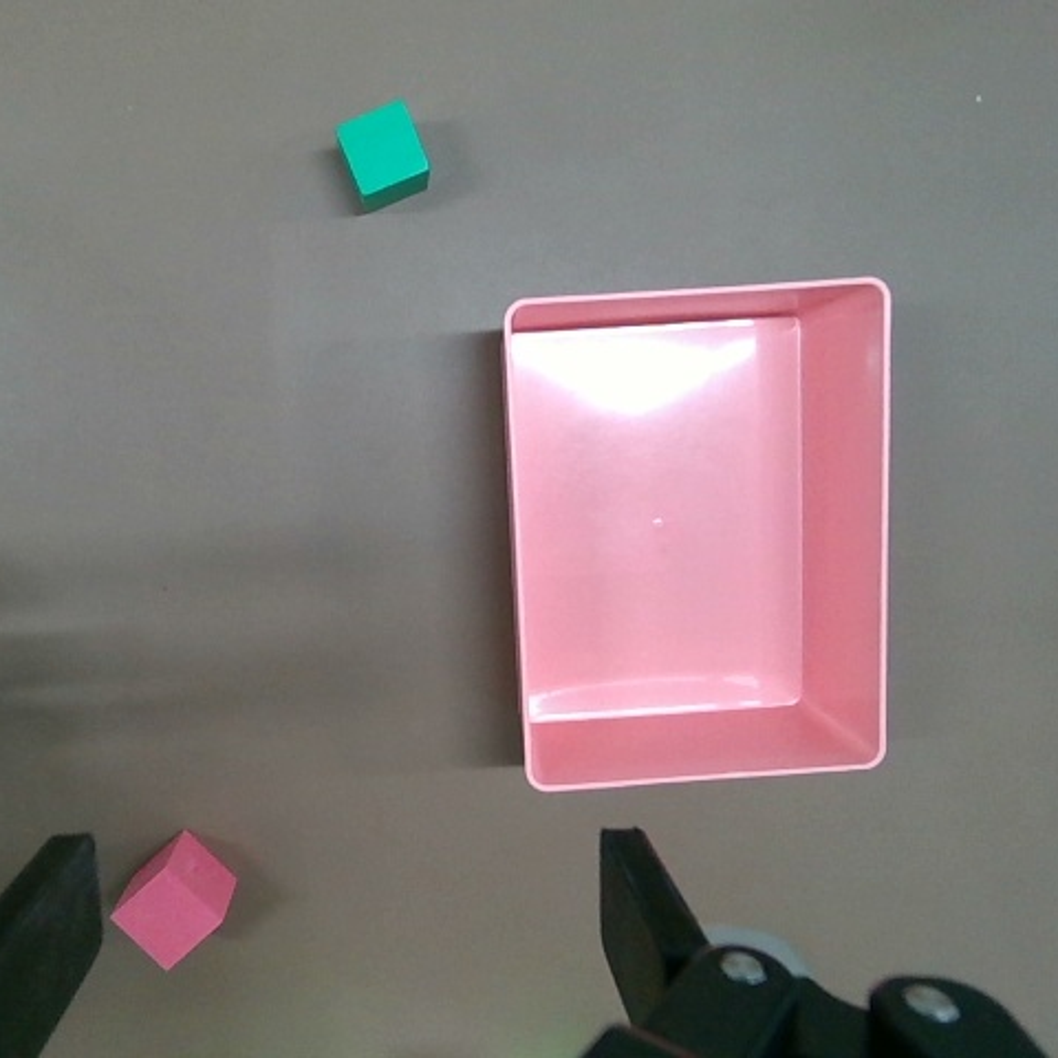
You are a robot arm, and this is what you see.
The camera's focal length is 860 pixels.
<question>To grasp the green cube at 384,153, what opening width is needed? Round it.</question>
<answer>About 5 centimeters, judging by the image.</answer>
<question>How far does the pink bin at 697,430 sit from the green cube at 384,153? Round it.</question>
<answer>About 30 centimeters apart.</answer>
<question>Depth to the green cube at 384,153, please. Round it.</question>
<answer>56 centimeters from the camera.</answer>
